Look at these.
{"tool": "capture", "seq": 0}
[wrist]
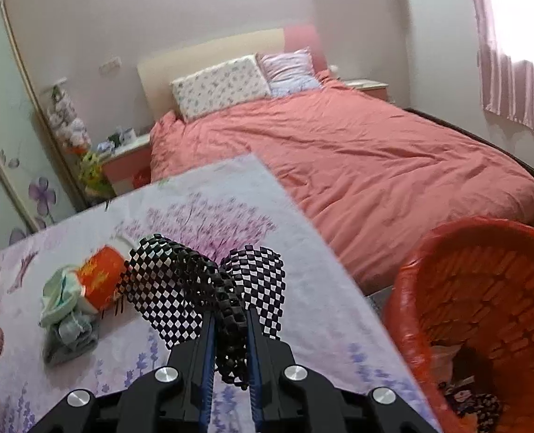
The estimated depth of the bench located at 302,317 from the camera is 20.5 centimeters.
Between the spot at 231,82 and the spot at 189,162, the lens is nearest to the spot at 189,162.
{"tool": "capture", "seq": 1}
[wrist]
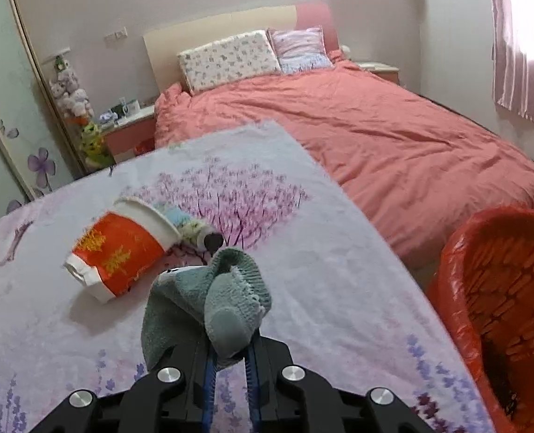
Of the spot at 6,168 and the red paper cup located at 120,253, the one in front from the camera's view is the red paper cup located at 120,253.
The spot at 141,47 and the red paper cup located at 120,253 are 212.1 centimeters apart.
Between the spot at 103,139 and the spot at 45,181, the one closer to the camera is the spot at 45,181.
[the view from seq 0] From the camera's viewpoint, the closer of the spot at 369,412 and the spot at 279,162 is the spot at 369,412.
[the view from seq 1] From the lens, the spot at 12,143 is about 111.3 centimeters away.
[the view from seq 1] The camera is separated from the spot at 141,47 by 169.9 centimeters.
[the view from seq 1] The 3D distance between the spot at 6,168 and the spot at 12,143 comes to 16.4 centimeters.
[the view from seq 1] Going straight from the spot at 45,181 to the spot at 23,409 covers 186.3 centimeters.
